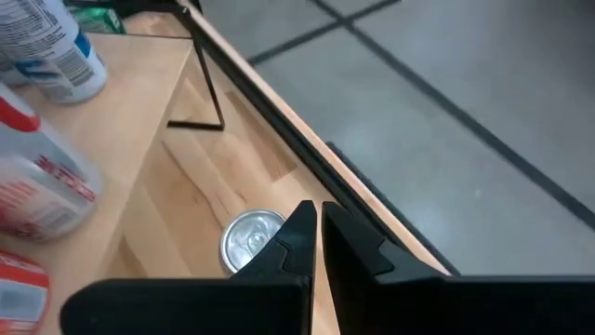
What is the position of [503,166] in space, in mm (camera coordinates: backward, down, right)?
(-1315, 8, 914)

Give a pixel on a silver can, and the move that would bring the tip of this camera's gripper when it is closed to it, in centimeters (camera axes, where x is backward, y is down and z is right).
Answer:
(248, 239), offset (-11.3, 3.7, -4.5)

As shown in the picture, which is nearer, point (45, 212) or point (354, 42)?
point (45, 212)

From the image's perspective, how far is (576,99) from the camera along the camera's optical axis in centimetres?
149.7

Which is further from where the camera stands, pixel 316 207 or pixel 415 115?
pixel 415 115

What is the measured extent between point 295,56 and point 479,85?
983mm

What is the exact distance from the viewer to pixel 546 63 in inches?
63.88

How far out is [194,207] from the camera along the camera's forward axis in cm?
36.4

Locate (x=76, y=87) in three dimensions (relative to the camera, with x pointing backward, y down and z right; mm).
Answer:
(-249, -64, -182)

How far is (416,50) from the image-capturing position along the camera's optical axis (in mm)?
1686

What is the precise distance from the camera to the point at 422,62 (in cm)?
163.7

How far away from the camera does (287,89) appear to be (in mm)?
1556

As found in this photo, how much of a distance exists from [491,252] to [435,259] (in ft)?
3.321

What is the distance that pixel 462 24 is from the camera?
70.92 inches

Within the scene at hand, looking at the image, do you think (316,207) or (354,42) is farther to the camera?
(354,42)

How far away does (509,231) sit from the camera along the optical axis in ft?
3.843

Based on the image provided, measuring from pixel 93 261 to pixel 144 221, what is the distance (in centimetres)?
16.8

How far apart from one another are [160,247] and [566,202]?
1.554 metres
